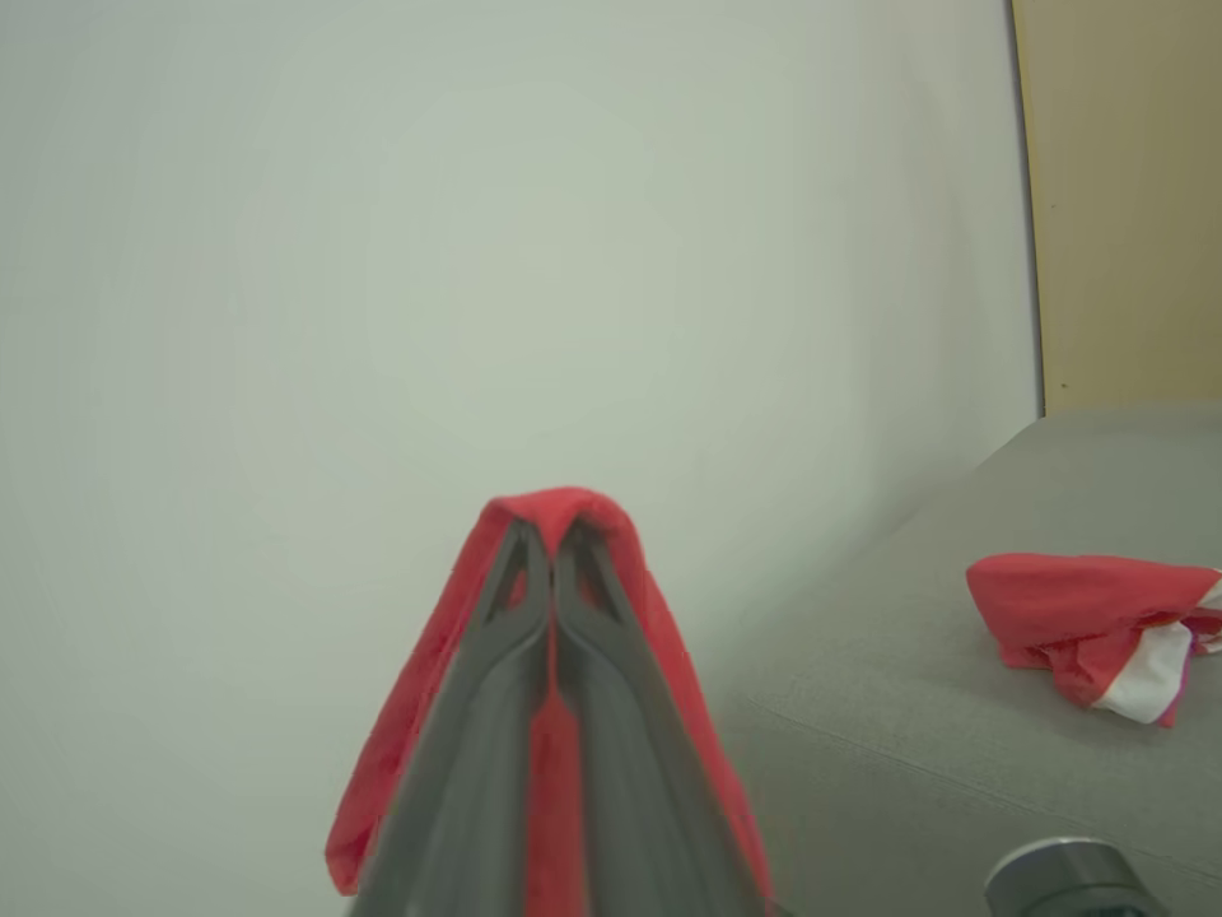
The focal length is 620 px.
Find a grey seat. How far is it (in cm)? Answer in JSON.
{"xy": [920, 759], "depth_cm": 48.5}
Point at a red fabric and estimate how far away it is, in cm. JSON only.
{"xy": [1067, 606], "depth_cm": 45.2}
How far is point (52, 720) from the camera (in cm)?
46.5
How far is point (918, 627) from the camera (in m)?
0.606
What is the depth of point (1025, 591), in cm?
47.2
